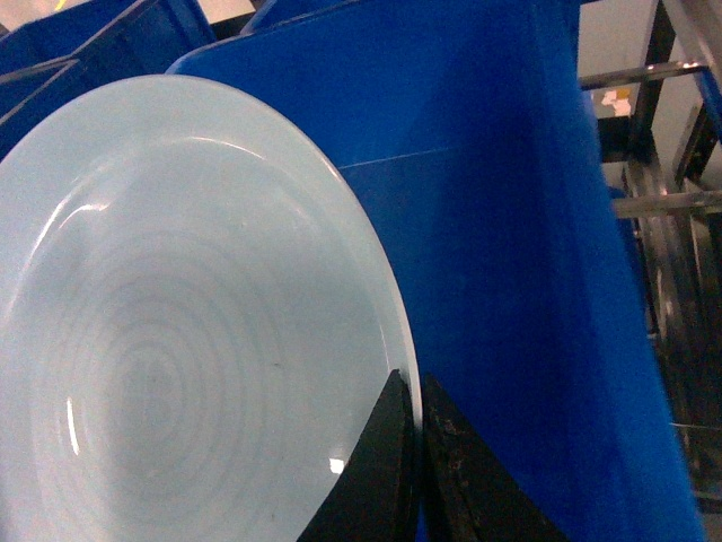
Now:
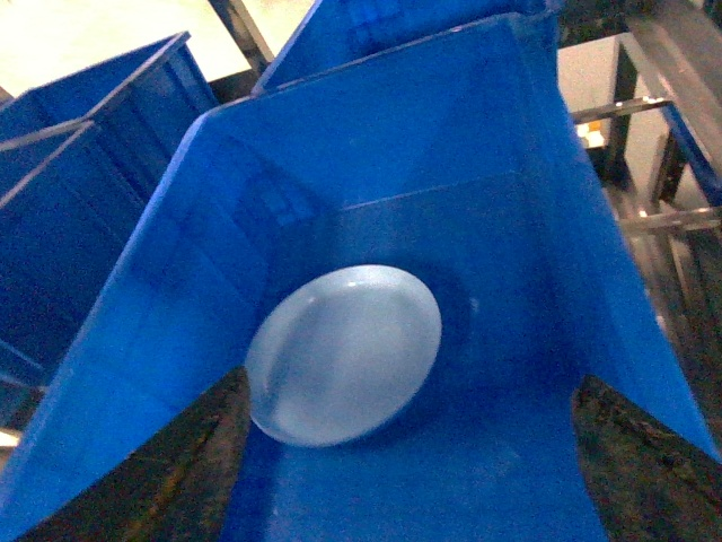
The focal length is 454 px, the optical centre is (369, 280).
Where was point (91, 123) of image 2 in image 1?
[77, 61]
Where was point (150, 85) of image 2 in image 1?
[145, 23]
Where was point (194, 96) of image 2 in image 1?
[194, 38]
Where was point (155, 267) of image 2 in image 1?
hidden
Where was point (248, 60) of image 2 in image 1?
[253, 3]
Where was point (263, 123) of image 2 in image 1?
[247, 68]
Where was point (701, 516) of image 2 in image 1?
on the gripper
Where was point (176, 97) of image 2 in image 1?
[174, 38]
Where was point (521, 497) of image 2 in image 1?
hidden
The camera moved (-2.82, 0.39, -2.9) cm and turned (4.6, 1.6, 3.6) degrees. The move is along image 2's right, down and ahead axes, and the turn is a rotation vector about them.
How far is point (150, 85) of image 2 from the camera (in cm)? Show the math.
Same point in image 1: (145, 23)
Lens distortion: small
Without the rotation = (145, 23) rotated by (-4.6, -1.6, -3.6) degrees = (124, 80)
Disparity in x = 124 - 150 = -26 px
Pixels from centre = 124 - 369 = -245 px
Depth = (focal length × move right - pixels from centre × move ahead) / disparity = (454 × (-2.82) - (-245) × (-2.9)) / (-26) = (-1280.28 - 710.5) / (-26) = -1990.78 / (-26) = 76.6 cm
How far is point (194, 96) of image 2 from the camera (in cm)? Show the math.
Same point in image 1: (194, 38)
Lens distortion: small
Without the rotation = (194, 38) rotated by (-4.6, -1.6, -3.6) degrees = (173, 92)
Disparity in x = 173 - 194 = -21 px
Pixels from centre = 173 - 369 = -196 px
Depth = (focal length × move right - pixels from centre × move ahead) / disparity = (454 × (-2.82) - (-196) × (-2.9)) / (-21) = (-1280.28 - 568.4) / (-21) = -1848.68 / (-21) = 88.0 cm
